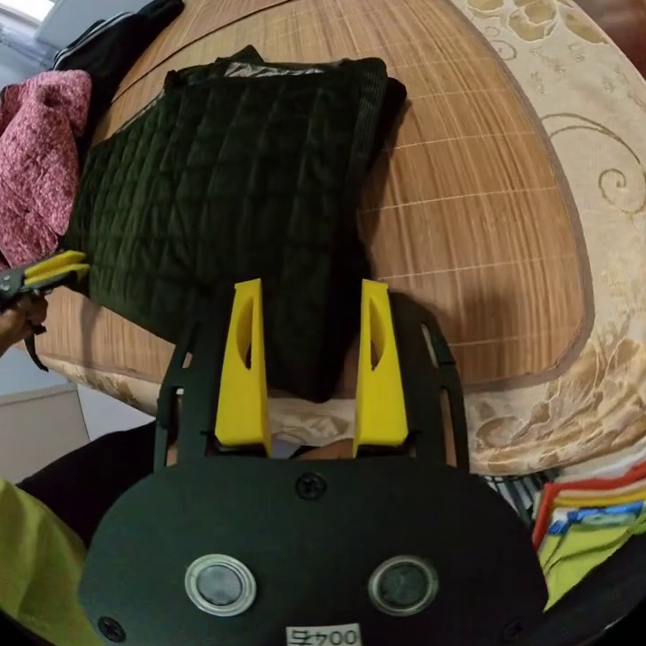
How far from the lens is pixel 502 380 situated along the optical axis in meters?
0.20

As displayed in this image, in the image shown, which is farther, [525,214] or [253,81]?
[253,81]

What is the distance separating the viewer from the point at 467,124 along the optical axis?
193 mm

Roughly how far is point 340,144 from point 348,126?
2.3 cm

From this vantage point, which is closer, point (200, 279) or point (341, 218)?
point (341, 218)

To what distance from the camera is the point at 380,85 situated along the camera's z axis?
0.18 m

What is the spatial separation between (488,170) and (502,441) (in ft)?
0.92

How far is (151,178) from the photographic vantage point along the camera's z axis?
28.0 cm

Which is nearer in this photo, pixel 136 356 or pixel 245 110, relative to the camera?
pixel 245 110

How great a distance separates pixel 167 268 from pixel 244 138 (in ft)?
0.59

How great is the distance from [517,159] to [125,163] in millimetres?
583

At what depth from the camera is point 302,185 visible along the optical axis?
21.8 cm

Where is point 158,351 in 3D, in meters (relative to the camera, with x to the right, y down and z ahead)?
(-0.241, 0.047, 0.326)

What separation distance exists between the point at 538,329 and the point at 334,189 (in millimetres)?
233

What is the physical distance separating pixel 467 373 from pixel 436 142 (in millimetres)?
236

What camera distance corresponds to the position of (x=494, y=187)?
0.19m

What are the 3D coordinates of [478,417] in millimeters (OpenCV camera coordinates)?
(152, 95, 214)

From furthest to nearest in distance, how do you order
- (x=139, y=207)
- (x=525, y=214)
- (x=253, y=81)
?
1. (x=139, y=207)
2. (x=253, y=81)
3. (x=525, y=214)

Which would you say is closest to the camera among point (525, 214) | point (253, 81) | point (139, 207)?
point (525, 214)

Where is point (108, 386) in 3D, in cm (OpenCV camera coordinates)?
(-43.0, 14.0, 39.5)

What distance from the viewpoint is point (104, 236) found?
0.32 metres

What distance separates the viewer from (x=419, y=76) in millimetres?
203

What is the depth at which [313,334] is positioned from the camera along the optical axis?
0.23m
